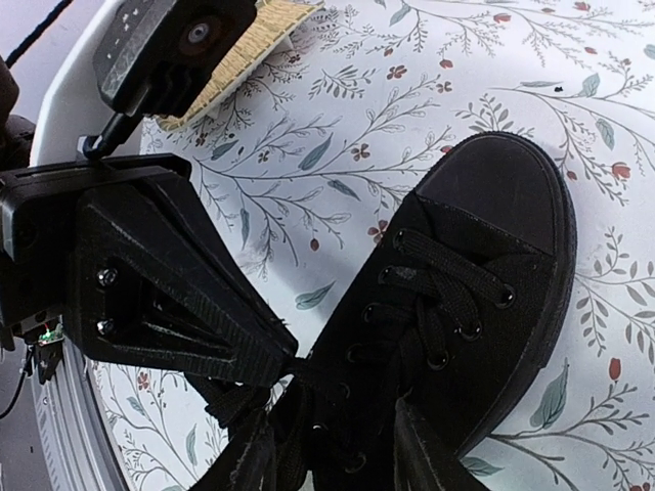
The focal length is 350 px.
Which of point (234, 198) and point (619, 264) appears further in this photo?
point (234, 198)

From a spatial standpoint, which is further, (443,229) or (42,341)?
(42,341)

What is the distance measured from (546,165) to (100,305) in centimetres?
17.1

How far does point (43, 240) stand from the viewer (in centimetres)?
7.9

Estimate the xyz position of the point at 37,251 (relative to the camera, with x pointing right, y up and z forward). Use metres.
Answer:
(-0.086, -0.002, 0.078)

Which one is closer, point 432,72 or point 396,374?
point 396,374

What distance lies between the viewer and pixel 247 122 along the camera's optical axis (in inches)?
12.06

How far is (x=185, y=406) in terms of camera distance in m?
0.206

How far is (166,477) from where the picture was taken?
19.0cm

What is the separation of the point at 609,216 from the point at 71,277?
23.1 centimetres

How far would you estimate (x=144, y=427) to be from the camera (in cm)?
21.6

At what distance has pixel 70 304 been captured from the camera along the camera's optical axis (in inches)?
3.88

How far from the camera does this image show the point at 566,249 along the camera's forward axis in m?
0.109

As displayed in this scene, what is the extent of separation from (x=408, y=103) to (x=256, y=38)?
0.239 metres

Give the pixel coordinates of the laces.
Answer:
(440, 297)

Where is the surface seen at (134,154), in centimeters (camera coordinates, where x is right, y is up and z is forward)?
(-8.5, 3.9, 13.3)

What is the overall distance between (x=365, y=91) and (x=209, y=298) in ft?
0.694

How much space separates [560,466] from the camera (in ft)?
0.342
